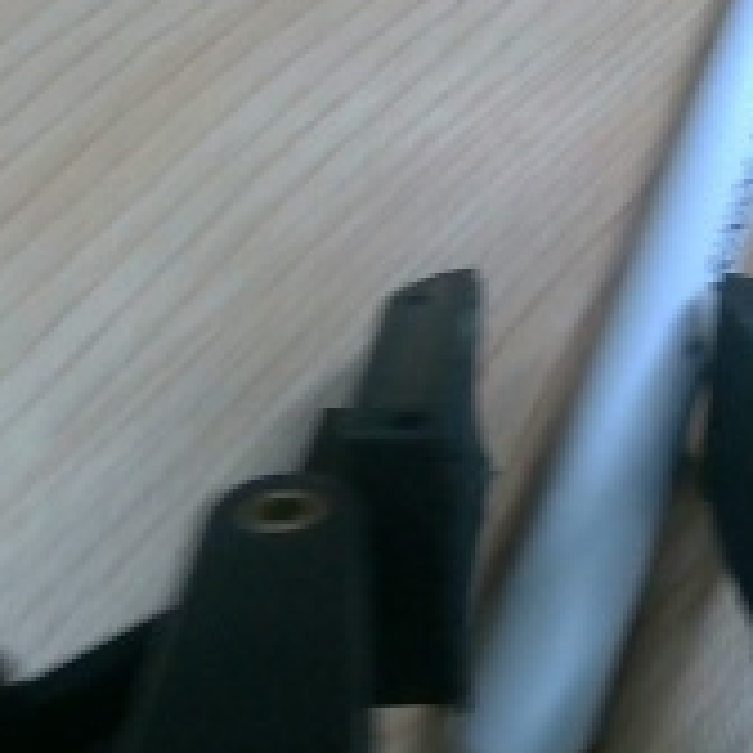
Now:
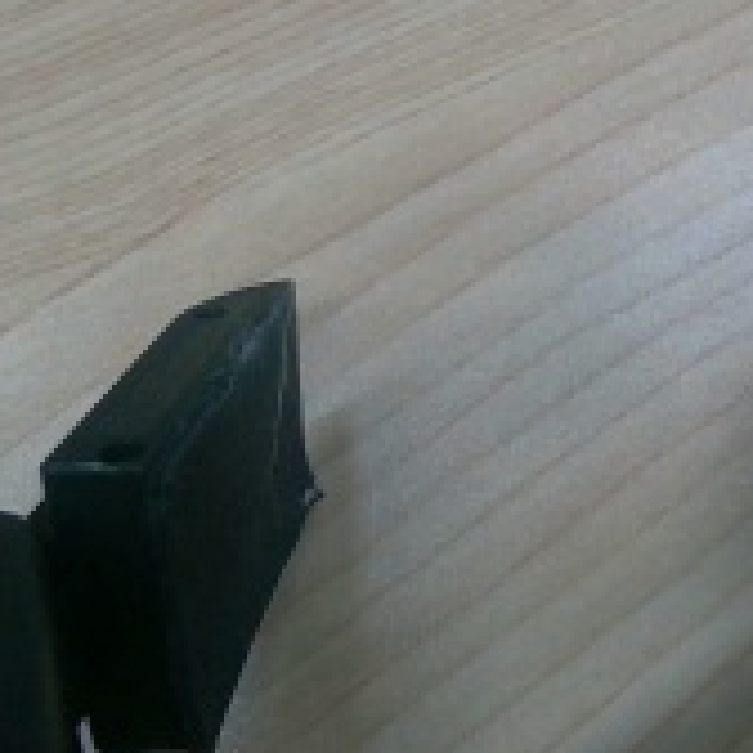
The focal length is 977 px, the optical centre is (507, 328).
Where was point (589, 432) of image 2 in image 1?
[60, 118]
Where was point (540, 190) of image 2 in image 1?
out of view
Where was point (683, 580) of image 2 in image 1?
[147, 201]
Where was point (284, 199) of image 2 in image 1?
out of view
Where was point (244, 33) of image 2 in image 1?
out of view
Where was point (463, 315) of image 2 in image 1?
out of view
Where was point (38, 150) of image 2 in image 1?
out of view
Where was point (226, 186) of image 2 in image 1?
out of view
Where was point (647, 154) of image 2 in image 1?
out of view
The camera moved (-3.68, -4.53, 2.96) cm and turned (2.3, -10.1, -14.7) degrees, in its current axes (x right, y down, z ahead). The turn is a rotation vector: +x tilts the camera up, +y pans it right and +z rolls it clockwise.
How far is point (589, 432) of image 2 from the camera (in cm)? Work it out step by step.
In image 1: (60, 118)
Lens distortion: small
Corrected for the turn = (60, 118) rotated by (-2.3, 10.1, 14.7) degrees = (313, 91)
Parallax in y = 91 − 432 = -341 px
Pixels from centre = 91 − 328 = -237 px
Depth = (focal length × move down − pixels from centre × move ahead) / parallax = (977 × (-4.53) − (-237) × 2.96) / (-341) = (-4425.81 − (-701.52)) / (-341) = -3724.29 / (-341) = 10.9 cm
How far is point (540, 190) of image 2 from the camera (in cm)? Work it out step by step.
In image 1: out of view, so can't triangulate
Depth by eye ≈ 12.4 cm
